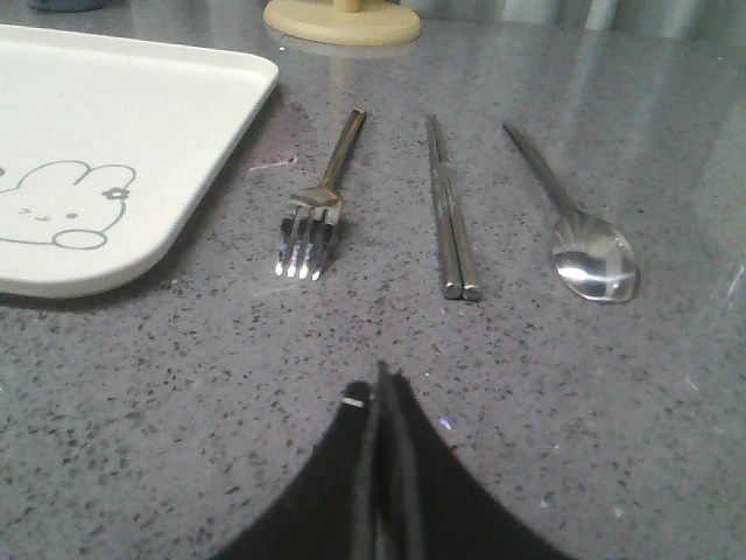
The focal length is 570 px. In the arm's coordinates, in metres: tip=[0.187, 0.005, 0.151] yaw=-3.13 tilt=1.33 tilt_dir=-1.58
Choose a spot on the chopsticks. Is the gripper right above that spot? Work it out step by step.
Chopsticks: pixel (450, 216)
Where the gripper would land: (377, 545)
Gap right in the picture ≈ 0.036 m
Gap up in the picture ≈ 0.155 m
Picture right, in the arm's axes = (cos(yaw), sin(yaw)) = (cos(-3.13), sin(-3.13)) = (-1.000, -0.012)
Picture up, in the arm's axes = (-sin(yaw), cos(yaw)) = (0.012, -1.000)
Move = gap right × picture right + gap up × picture up = 0.036 × (-1.000, -0.012) + 0.155 × (0.012, -1.000) = (-0.034, -0.155) m
Target = tip + move = (0.187, 0.005) + (-0.034, -0.155) = (0.153, -0.150) m
Length of the move = √((-0.034)² + (-0.155)²) = 0.159 m
Lined up (within 0.02 m)? 0.159 ≥ 0.02, so no
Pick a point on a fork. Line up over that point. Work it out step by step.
Fork: pixel (316, 209)
Where the gripper would land: (377, 545)
Gap right in the picture ≈ -0.024 m
Gap up in the picture ≈ 0.127 m
Picture right, in the arm's axes = (cos(yaw), sin(yaw)) = (cos(-3.13), sin(-3.13)) = (-1.000, -0.012)
Picture up, in the arm's axes = (-sin(yaw), cos(yaw)) = (0.012, -1.000)
Move = gap right × picture right + gap up × picture up = -0.024 × (-1.000, -0.012) + 0.127 × (0.012, -1.000) = (0.026, -0.127) m
Target = tip + move = (0.187, 0.005) + (0.026, -0.127) = (0.213, -0.122) m
Length of the move = √(0.026² + (-0.127)²) = 0.130 m
Lined up before the move (within 0.02 m)? 0.130 ≥ 0.02, so no
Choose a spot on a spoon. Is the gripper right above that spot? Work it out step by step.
Spoon: pixel (576, 221)
Where the gripper would land: (377, 545)
Gap right in the picture ≈ 0.095 m
Gap up in the picture ≈ 0.155 m
Picture right, in the arm's axes = (cos(yaw), sin(yaw)) = (cos(-3.13), sin(-3.13)) = (-1.000, -0.012)
Picture up, in the arm's axes = (-sin(yaw), cos(yaw)) = (0.012, -1.000)
Move = gap right × picture right + gap up × picture up = 0.095 × (-1.000, -0.012) + 0.155 × (0.012, -1.000) = (-0.093, -0.156) m
Target = tip + move = (0.187, 0.005) + (-0.093, -0.156) = (0.094, -0.151) m
Length of the move = √((-0.093)² + (-0.156)²) = 0.182 m
Lined up (within 0.02 m)? 0.182 ≥ 0.02, so no
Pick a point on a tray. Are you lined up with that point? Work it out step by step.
Tray: pixel (106, 151)
Where the gripper would land: (377, 545)
Gap right in the picture ≈ -0.135 m
Gap up in the picture ≈ 0.198 m
Picture right, in the arm's axes = (cos(yaw), sin(yaw)) = (cos(-3.13), sin(-3.13)) = (-1.000, -0.012)
Picture up, in the arm's axes = (-sin(yaw), cos(yaw)) = (0.012, -1.000)
Move = gap right × picture right + gap up × picture up = -0.135 × (-1.000, -0.012) + 0.198 × (0.012, -1.000) = (0.137, -0.196) m
Target = tip + move = (0.187, 0.005) + (0.137, -0.196) = (0.324, -0.191) m
Length of the move = √(0.137² + (-0.196)²) = 0.239 m
Lined up (within 0.02 m)? 0.239 ≥ 0.02, so no
